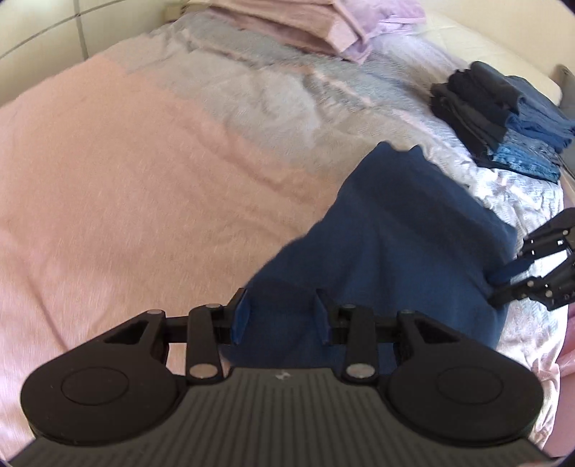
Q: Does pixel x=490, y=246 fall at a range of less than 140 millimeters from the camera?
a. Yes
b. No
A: b. No
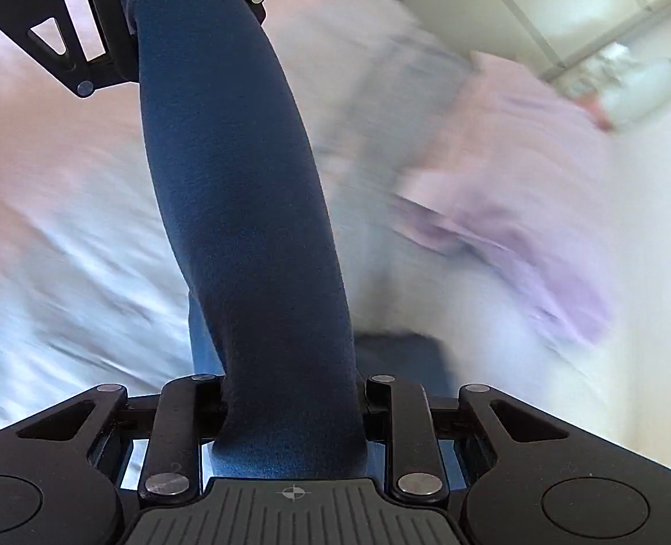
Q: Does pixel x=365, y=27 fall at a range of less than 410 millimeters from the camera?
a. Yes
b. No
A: b. No
